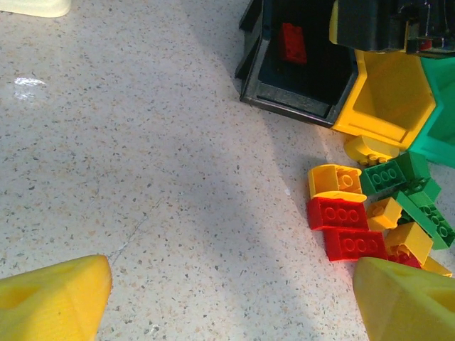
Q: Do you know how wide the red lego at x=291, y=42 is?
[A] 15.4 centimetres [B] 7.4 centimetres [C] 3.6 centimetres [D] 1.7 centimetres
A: [C] 3.6 centimetres
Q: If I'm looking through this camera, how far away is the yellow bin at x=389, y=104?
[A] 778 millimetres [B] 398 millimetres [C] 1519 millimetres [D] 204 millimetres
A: [B] 398 millimetres
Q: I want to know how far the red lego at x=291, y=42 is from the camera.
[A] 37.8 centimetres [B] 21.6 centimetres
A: [A] 37.8 centimetres
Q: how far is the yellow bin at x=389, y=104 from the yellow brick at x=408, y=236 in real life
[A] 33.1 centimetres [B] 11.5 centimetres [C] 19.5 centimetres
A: [C] 19.5 centimetres
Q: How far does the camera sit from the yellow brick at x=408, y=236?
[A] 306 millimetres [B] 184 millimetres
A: [A] 306 millimetres
